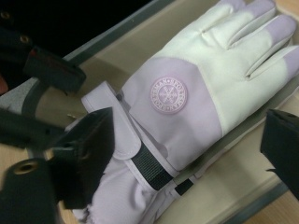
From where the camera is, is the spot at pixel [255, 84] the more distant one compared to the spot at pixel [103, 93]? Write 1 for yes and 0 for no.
0
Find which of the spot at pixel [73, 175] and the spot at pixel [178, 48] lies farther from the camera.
The spot at pixel [178, 48].
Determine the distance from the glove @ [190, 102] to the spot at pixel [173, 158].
Approx. 4.5 centimetres.
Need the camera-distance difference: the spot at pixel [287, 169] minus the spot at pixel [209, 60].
Approx. -8.7 centimetres.
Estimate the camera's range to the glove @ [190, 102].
Approx. 15.9 centimetres.
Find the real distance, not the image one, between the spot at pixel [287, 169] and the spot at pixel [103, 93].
Approx. 13.9 centimetres.
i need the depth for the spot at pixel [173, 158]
Approx. 15.1 centimetres.
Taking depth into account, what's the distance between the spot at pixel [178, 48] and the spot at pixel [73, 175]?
Approx. 14.0 centimetres.
